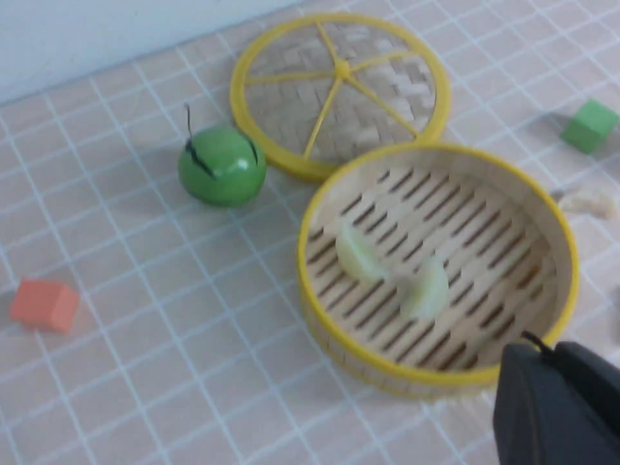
Q1. which one is more distant the surface at (33, 365) or the surface at (562, 58)
Tell me briefly.
A1. The surface at (562, 58) is farther.

Q2. is the surface at (110, 329) further away than 30 cm from cam
A2. yep

Q3. How far does the surface at (31, 49) lie from the point of view of this shot, in centimeters? Tell me briefly.
A3. 58.0 cm from the camera.

Q4. Quick one: depth of the surface at (299, 152), in centimeters? Tell me briefly.
A4. Looks like 55.0 cm.

Q5. At what distance from the camera does the surface at (491, 390) appear, in centimeters? Tell me briefly.
A5. It's about 47.0 cm away.

